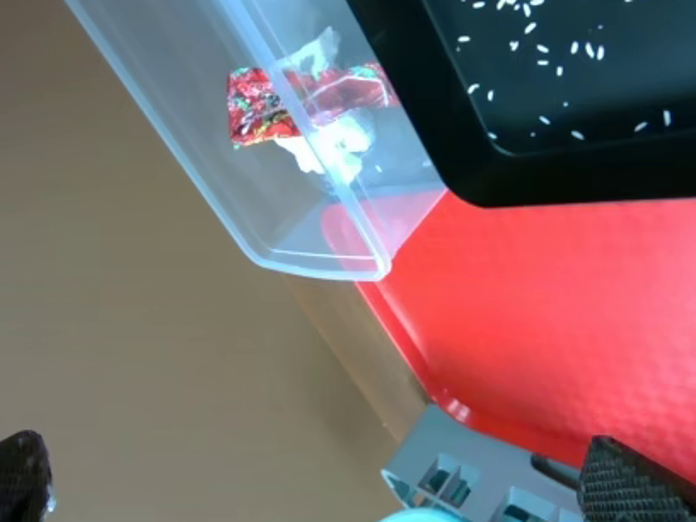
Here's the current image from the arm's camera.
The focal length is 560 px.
[request] need distance the point at x=365, y=260 to the point at x=108, y=458
[A] 0.659 meters
[B] 0.955 meters
[C] 0.313 meters
[D] 0.454 meters
[reply] [D] 0.454 meters
[request] How far is the point at x=295, y=203 away from the point at x=191, y=452?
[A] 0.386 meters
[B] 0.771 meters
[reply] [A] 0.386 meters
[request] What is the depth value of the point at x=191, y=452?
[A] 0.680 meters
[B] 0.331 meters
[reply] [A] 0.680 meters
[request] Find which of the point at x=104, y=285 and the point at x=580, y=381 lies farther from the camera.
[A] the point at x=104, y=285
[B] the point at x=580, y=381
[reply] [A] the point at x=104, y=285
[request] Pick the farther one: the point at x=79, y=367 or the point at x=365, y=260.
[A] the point at x=365, y=260
[B] the point at x=79, y=367
[reply] [B] the point at x=79, y=367
[request] which one closer to camera, the point at x=108, y=458 or the point at x=295, y=203?
[A] the point at x=108, y=458
[B] the point at x=295, y=203
[reply] [B] the point at x=295, y=203
[request] What's the spatial distance between the point at x=580, y=381 and the point at x=104, y=285?
[A] 0.285 meters
[B] 0.492 meters
[reply] [B] 0.492 meters
